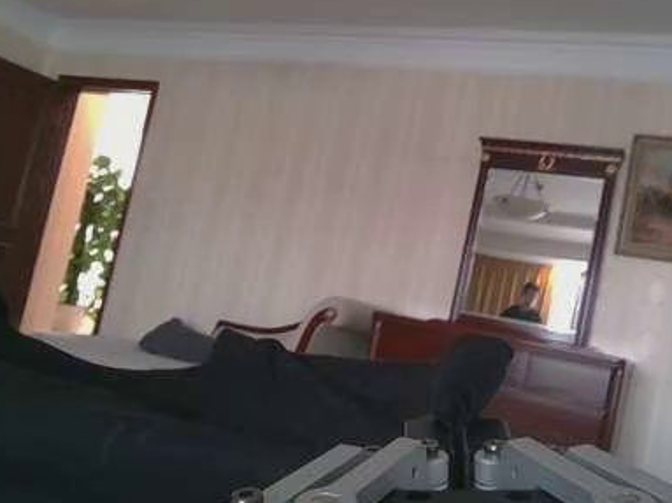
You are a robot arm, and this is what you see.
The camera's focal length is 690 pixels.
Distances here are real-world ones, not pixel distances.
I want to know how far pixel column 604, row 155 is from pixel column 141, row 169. Approx. 295.0 centimetres
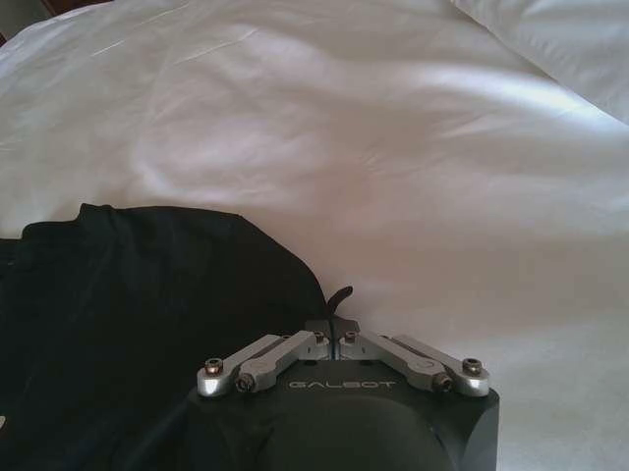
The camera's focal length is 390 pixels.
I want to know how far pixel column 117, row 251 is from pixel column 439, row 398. Approx. 29.5 centimetres
